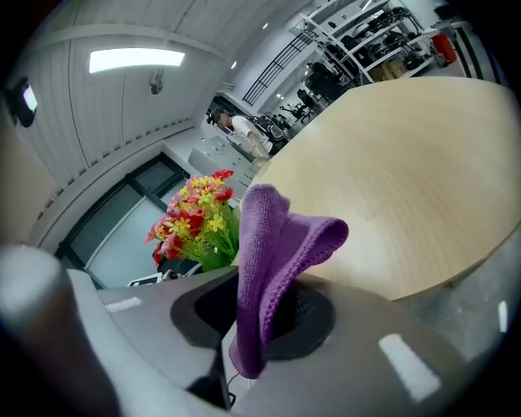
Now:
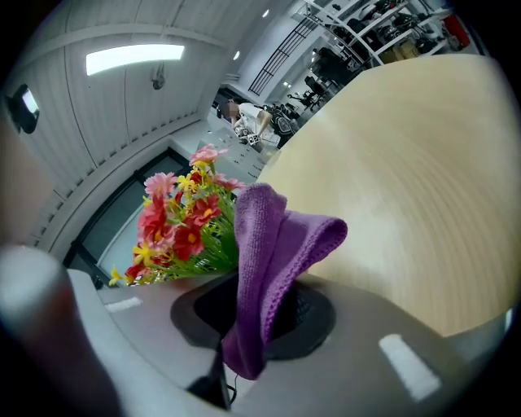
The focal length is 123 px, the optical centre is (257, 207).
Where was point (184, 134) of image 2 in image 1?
[177, 140]
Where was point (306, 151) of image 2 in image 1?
[292, 164]
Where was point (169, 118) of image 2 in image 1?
[164, 123]
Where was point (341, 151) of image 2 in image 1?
[320, 165]
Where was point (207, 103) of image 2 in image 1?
[202, 110]
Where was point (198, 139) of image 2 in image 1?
[191, 146]
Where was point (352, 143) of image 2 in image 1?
[329, 159]
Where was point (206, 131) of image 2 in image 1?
[199, 138]
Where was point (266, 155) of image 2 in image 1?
[257, 165]
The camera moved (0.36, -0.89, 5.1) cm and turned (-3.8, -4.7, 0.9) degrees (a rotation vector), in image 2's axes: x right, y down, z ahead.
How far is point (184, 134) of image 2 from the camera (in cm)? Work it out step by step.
In image 1: (177, 140)
Lens distortion: too large to triangulate
Depth ≈ 239.2 cm
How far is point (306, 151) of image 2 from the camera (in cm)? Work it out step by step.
In image 1: (292, 164)
Lens distortion: small
With the camera's turn undone = (292, 164) rotated by (3.8, 4.7, -0.9) degrees = (304, 153)
Shift in x = 304 - 306 = -2 px, too small to triangulate
Depth ≈ 41.9 cm
